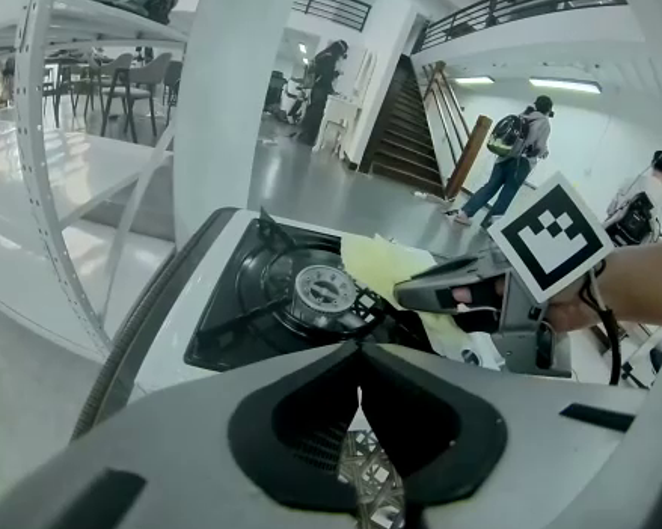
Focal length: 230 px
Input: How much deeper does the spot at pixel [450, 155] sit in the image than the stove at pixel [222, 302]?
Output: The front-to-back separation from the stove at pixel [222, 302] back to the spot at pixel [450, 155] is 2.870 metres.
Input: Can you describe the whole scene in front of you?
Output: A portable gas stove sits just ahead of your gripper, and a hand using another gripper-like device with a black and white marker is holding a yellow cloth against it. Behind it is a bright indoor space with a staircase, white shelving, and tables and chairs. A few people are in the background, including one walking with a backpack.
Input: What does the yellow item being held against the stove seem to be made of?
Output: Cloth, by the look of it.
Input: Which sits closer to the camera, the spot at pixel [178, 119] or the spot at pixel [350, 356], in this frame?
Output: Depth-wise, of the spot at pixel [178, 119] and the spot at pixel [350, 356], the nearer is the spot at pixel [350, 356].
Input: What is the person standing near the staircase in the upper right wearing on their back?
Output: A backpack.
Input: For my depth test, please say which of the spot at pixel [184, 207] and the spot at pixel [232, 228] is the farther object.
Output: Of the spot at pixel [184, 207] and the spot at pixel [232, 228], the one with the larger depth is the spot at pixel [184, 207].
